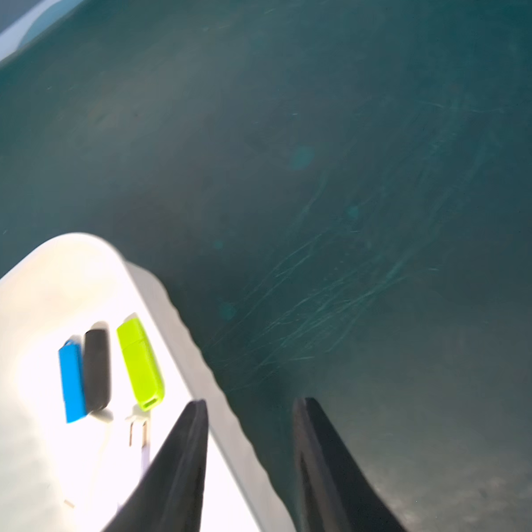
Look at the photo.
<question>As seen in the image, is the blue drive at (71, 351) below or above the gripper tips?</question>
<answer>Above</answer>
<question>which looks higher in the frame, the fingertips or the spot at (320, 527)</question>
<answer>The fingertips</answer>
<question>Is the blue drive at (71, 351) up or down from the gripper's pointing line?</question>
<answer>Down</answer>
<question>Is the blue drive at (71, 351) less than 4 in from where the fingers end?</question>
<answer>No</answer>
